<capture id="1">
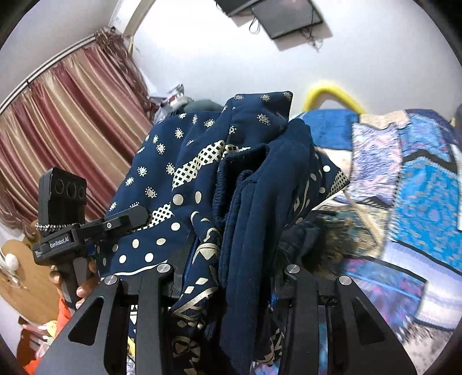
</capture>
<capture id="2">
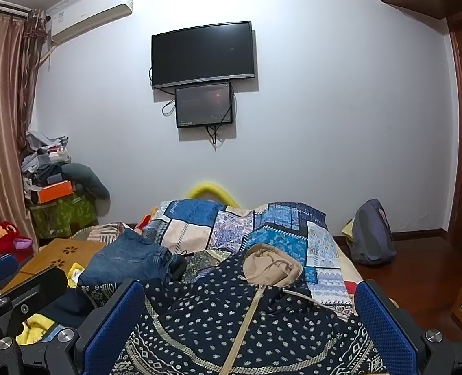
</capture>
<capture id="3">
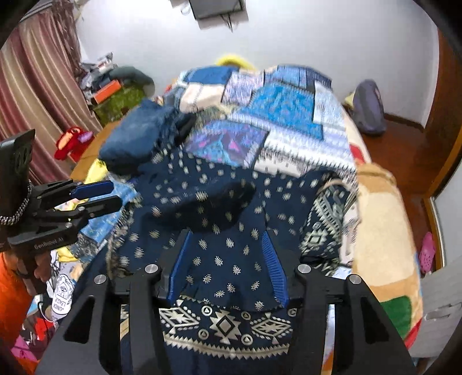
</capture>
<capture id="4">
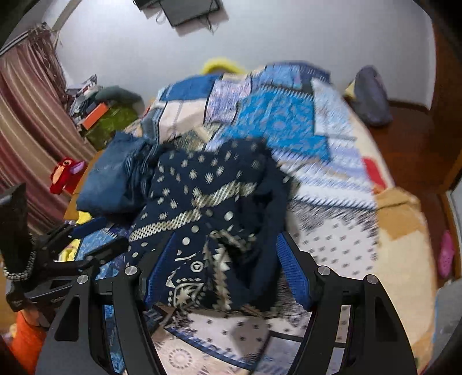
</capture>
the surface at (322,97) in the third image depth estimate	0.52 m.
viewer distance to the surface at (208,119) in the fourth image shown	0.58 m.
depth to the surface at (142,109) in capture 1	1.58 m.
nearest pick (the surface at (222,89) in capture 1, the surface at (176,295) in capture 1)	The surface at (176,295) in capture 1.
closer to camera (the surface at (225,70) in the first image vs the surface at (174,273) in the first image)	The surface at (174,273) in the first image.
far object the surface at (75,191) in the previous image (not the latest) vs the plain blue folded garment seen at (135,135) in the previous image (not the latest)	The plain blue folded garment seen at (135,135) in the previous image (not the latest).
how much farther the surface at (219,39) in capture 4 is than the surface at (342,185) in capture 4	0.70 m.
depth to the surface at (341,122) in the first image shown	0.46 m.
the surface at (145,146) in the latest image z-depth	0.40 m.
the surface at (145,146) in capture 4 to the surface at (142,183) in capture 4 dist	0.10 m.
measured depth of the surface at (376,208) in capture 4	0.21 m.
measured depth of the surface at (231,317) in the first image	0.06 m.
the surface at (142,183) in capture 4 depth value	0.36 m.
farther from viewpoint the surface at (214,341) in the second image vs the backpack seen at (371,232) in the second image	The backpack seen at (371,232) in the second image.
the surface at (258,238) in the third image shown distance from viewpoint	0.21 m.
